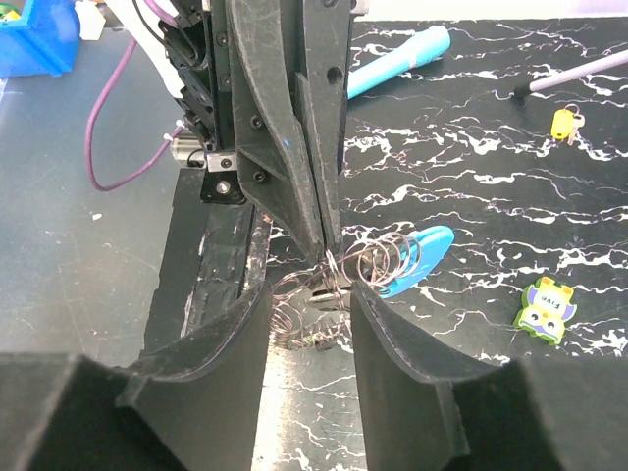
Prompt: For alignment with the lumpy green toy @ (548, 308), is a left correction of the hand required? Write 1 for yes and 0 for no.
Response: 0

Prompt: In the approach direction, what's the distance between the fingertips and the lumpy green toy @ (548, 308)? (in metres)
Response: ~0.147 m

